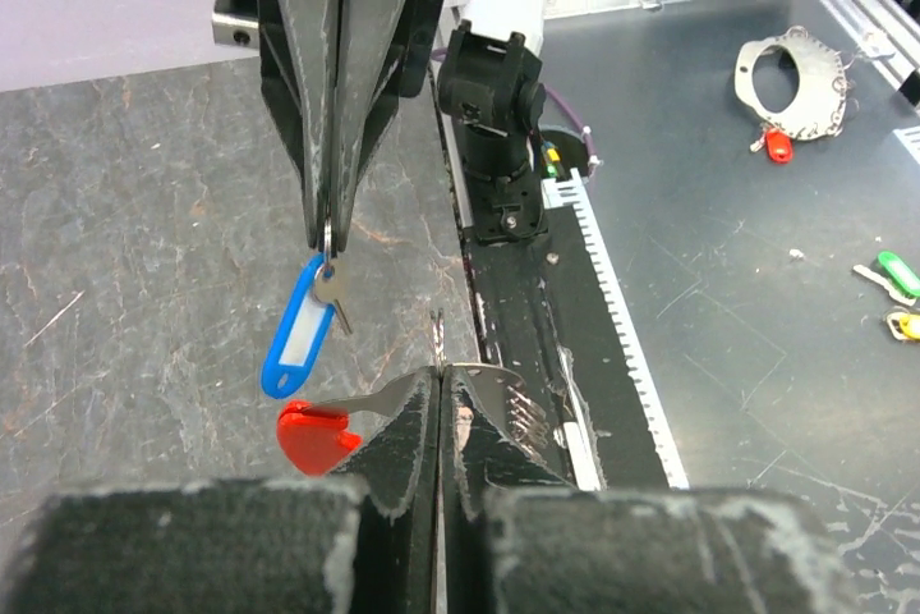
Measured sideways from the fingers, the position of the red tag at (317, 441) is 4 centimeters left.
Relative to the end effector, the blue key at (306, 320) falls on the left.
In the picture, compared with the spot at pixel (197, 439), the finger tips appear higher.
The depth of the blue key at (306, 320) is 17 centimeters.
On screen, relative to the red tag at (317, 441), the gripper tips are higher.
